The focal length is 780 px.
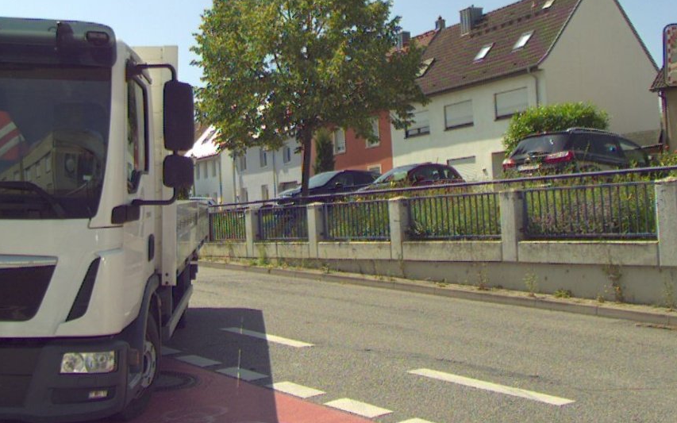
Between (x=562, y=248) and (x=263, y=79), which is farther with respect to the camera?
(x=263, y=79)

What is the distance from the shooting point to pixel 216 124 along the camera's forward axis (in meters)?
23.8

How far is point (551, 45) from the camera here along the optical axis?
40.0 m

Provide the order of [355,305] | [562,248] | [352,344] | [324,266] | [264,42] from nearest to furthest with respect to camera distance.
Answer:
[352,344]
[355,305]
[562,248]
[324,266]
[264,42]

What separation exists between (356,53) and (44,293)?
1595cm

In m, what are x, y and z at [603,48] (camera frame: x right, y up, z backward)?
(13.35, 8.02, -42.61)

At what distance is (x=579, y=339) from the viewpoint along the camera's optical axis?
923 cm

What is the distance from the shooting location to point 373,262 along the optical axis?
1584cm

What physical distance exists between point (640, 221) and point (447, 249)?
3.35m

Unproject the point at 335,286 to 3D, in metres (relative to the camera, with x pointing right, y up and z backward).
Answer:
(-0.09, -1.29, -14.17)

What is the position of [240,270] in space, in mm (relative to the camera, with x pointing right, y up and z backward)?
(-2167, -1247, -17038)

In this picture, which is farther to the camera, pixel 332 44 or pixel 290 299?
pixel 332 44

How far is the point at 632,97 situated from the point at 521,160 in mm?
30003

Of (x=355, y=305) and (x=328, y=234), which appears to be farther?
(x=328, y=234)

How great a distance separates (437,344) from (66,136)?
14.9 feet

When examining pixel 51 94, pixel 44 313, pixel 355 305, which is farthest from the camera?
pixel 355 305

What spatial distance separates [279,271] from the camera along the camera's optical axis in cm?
1697

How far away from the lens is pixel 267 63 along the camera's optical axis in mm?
21581

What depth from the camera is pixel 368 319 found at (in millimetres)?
10107

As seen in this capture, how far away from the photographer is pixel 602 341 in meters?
9.21

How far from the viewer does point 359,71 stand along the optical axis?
67.0ft

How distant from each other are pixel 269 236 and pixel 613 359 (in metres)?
11.8

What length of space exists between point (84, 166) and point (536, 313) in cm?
821
